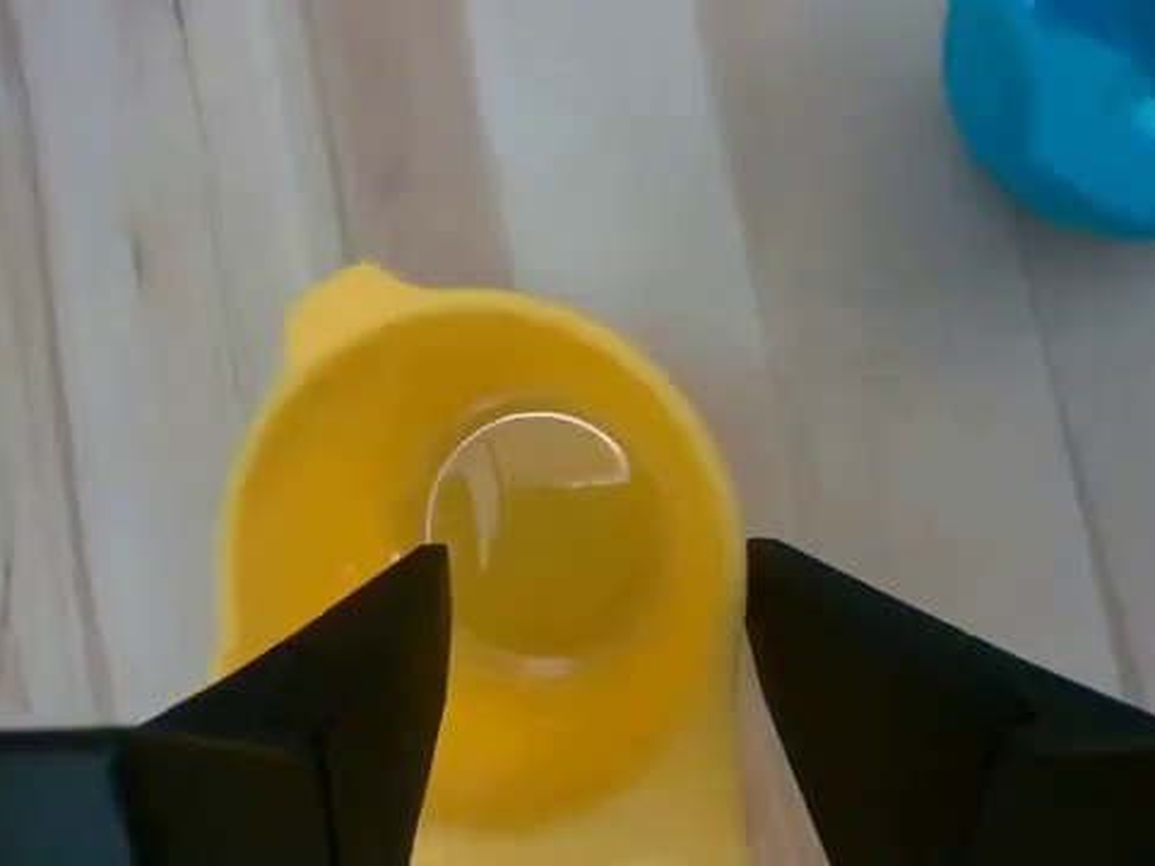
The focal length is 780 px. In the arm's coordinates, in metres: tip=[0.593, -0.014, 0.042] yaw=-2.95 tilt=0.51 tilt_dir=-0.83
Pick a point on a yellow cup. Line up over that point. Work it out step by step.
Yellow cup: at (470, 424)
Going straight down, the gripper lands at: (629, 560)
Offset right in the picture ≈ -0.029 m
Offset up in the picture ≈ 0.025 m
Picture right, in the arm's axes = (cos(yaw), sin(yaw)) = (cos(-2.95), sin(-2.95)) = (-0.982, -0.190)
Picture up, in the arm's axes = (-sin(yaw), cos(yaw)) = (0.190, -0.982)
Move = offset right · picture right + offset up · picture up = -0.029 · (-0.982, -0.190) + 0.025 · (0.190, -0.982) = (0.033, -0.019) m
Goal = tip + move = (0.593, -0.014) + (0.033, -0.019) = (0.626, -0.033) m
Distance to move = √(0.033² + (-0.019)²) = 0.038 m
Lined up before the move (within 0.02 m)? 0.038 ≥ 0.02, so no
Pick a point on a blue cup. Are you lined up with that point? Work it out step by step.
Blue cup: at (1117, 95)
Going straight down, the gripper lands at: (629, 560)
Offset right in the picture ≈ 0.073 m
Offset up in the picture ≈ 0.067 m
Picture right, in the arm's axes = (cos(yaw), sin(yaw)) = (cos(-2.95), sin(-2.95)) = (-0.982, -0.190)
Picture up, in the arm's axes = (-sin(yaw), cos(yaw)) = (0.190, -0.982)
Move = offset right · picture right + offset up · picture up = 0.073 · (-0.982, -0.190) + 0.067 · (0.190, -0.982) = (-0.059, -0.080) m
Goal = tip + move = (0.593, -0.014) + (-0.059, -0.080) = (0.534, -0.094) m
Distance to move = √((-0.059)² + (-0.080)²) = 0.099 m
Lined up (within 0.02 m)? 0.099 ≥ 0.02, so no
